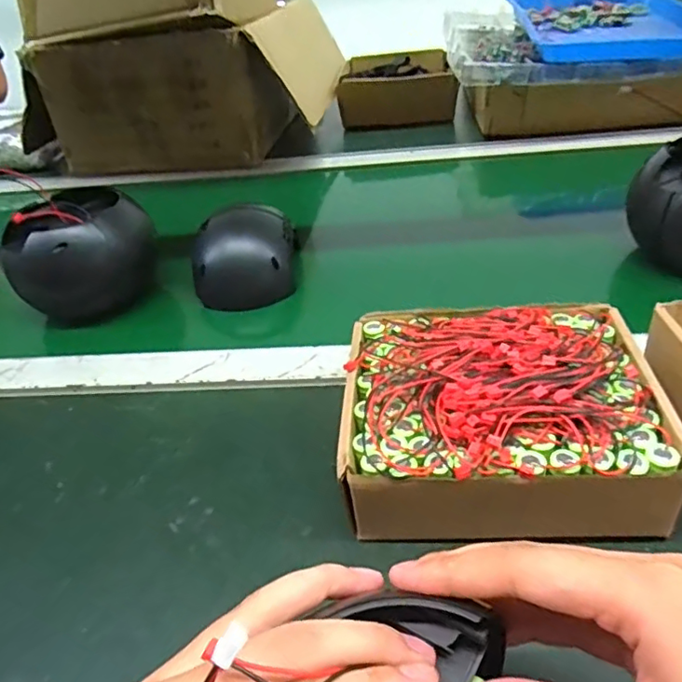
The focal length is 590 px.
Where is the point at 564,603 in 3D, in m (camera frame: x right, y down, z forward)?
(0.063, 0.074, 0.166)

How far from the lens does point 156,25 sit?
723mm

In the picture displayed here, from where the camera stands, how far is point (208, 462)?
1.245ft

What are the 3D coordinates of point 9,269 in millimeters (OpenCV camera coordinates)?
(-285, -61, 503)

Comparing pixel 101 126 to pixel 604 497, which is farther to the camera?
pixel 101 126

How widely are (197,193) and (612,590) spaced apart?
76.4cm

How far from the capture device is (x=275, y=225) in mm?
530

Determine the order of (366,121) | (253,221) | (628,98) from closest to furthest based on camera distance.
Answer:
(253,221)
(628,98)
(366,121)

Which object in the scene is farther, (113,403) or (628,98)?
(628,98)

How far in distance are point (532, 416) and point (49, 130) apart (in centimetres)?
86.6

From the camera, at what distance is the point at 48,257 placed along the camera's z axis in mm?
484

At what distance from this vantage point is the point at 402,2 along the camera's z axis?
7.268ft

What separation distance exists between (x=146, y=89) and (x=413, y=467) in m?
0.695

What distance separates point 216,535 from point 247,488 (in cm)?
3.2

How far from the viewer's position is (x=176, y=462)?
0.383 m

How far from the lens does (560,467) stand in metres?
0.274

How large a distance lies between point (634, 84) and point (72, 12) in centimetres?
71.7

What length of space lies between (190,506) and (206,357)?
143 mm

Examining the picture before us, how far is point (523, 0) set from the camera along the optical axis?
0.945 meters

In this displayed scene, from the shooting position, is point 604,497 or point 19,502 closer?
point 604,497

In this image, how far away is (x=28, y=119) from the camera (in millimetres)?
839

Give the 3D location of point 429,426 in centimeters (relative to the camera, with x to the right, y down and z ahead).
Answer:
(4.5, 4.3, 29.5)

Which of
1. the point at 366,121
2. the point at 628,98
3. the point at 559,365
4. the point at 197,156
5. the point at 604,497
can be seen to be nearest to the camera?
the point at 604,497
